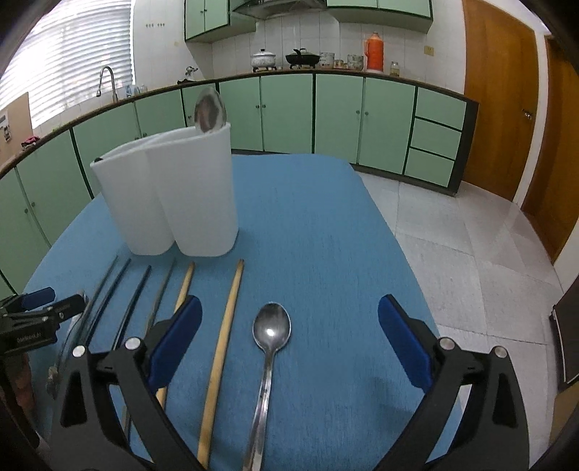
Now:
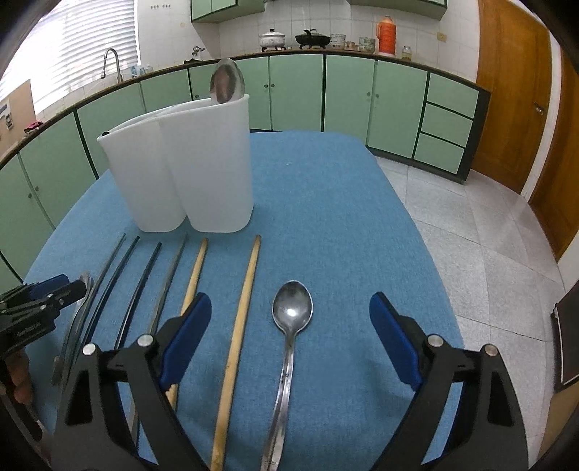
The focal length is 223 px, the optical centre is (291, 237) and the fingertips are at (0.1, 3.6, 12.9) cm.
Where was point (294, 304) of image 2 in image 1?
[273, 324]
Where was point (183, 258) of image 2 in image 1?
[171, 280]
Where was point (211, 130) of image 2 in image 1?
[195, 160]
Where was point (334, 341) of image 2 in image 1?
[313, 359]
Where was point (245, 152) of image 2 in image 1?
[227, 180]
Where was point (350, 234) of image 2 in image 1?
[331, 256]
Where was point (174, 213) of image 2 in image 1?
[163, 238]
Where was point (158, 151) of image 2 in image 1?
[146, 179]
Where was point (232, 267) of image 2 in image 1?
[217, 290]
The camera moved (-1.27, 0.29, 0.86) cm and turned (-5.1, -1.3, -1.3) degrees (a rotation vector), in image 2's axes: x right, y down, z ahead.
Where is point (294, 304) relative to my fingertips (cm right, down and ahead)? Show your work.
In image 1: (273, 324)
Lens distortion: small
Corrected for the turn = (273, 324) rotated by (5.1, 1.3, 1.3) degrees = (277, 301)
Parallax in x = 277 − 294 = -17 px
Pixels from centre = 277 − 291 = -14 px
Depth = (focal length × move right − pixels from centre × move ahead) / parallax = (223 × (-1.27) − (-14) × 0.86) / (-17) = (-283.21 − (-12.04)) / (-17) = -271.17 / (-17) = 16.0 cm
Right of the camera = (x − centre x) × depth / focal length = (294 − 291) × 16.0 / 223 = 0.2 cm
Down from the camera = (y − centre y) × depth / focal length = (304 − 237) × 16.0 / 223 = 4.8 cm
Offset = (right, down, depth) − fingertips = (0.2, 4.8, 16.0) − (0.1, 3.6, 12.9) = (0.1, 1.2, 3.1) cm
Is that point where the fingertips would close? no
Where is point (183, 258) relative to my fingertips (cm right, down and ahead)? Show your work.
In image 1: (171, 280)
Lens distortion: too large to triangulate
Depth by eye ≈ 19.1 cm
Right of the camera ≈ -10.1 cm
Down from the camera ≈ 1.9 cm
Offset = (right, down, depth) − fingertips = (-10.1, 1.9, 19.1) − (0.1, 3.6, 12.9) = (-10.2, -1.7, 6.2) cm
Is that point where the fingertips would close? no
